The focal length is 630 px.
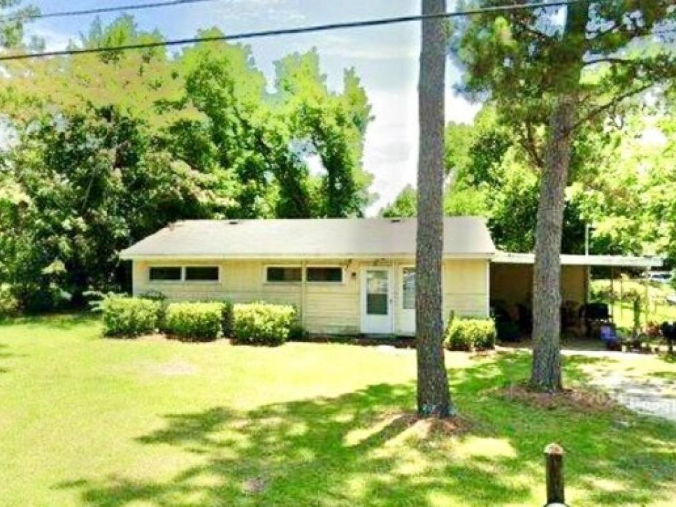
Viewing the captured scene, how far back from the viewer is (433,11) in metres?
8.06

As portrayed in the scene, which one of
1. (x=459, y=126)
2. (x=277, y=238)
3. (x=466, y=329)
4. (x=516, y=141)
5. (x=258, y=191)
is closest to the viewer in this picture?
(x=516, y=141)

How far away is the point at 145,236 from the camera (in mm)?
23878

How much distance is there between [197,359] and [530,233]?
22349mm

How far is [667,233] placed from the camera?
15460 millimetres

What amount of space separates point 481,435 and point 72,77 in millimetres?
19367

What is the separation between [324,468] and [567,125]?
6448 millimetres

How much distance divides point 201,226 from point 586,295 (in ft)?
43.6

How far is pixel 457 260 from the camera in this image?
16321mm

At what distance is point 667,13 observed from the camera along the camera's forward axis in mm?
8546

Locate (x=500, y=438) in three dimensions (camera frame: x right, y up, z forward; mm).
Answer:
(1974, -2248, 7734)

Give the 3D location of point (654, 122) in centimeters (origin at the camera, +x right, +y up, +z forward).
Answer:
(897, 370, 1806)

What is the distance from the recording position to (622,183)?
18.6 meters

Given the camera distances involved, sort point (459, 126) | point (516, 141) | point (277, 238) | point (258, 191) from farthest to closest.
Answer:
point (459, 126) → point (258, 191) → point (277, 238) → point (516, 141)

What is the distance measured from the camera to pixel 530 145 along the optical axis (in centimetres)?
1105

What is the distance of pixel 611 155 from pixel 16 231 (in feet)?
62.6

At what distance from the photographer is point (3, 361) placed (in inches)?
511

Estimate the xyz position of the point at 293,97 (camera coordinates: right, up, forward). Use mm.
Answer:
(-2218, 7721, 31279)

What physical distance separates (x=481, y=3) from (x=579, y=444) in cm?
620

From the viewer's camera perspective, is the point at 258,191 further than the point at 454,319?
Yes

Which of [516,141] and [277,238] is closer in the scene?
[516,141]

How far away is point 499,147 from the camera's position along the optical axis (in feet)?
123

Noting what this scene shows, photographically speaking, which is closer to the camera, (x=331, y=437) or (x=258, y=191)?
(x=331, y=437)
